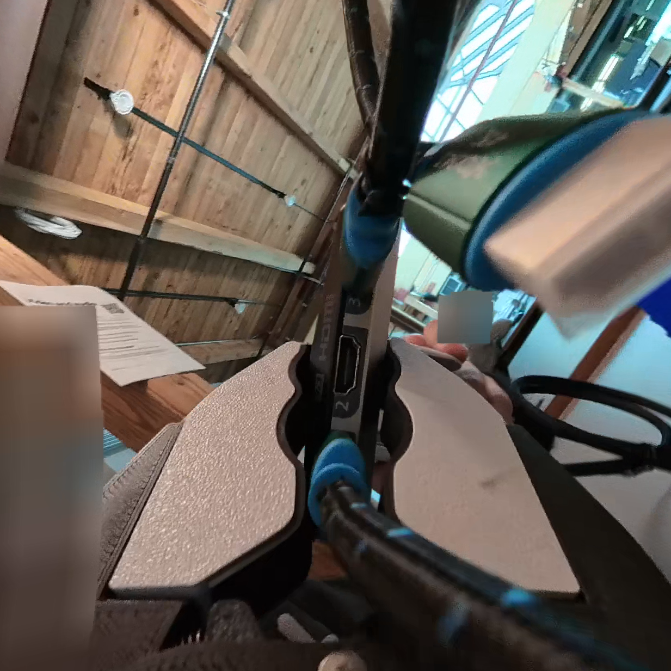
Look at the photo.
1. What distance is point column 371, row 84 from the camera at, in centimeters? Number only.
11.1
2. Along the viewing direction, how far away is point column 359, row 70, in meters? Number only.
0.114
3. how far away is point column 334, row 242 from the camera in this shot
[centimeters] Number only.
10.5
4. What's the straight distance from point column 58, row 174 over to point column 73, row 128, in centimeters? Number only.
28.1
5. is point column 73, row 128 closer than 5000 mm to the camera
yep
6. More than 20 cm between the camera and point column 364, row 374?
nope
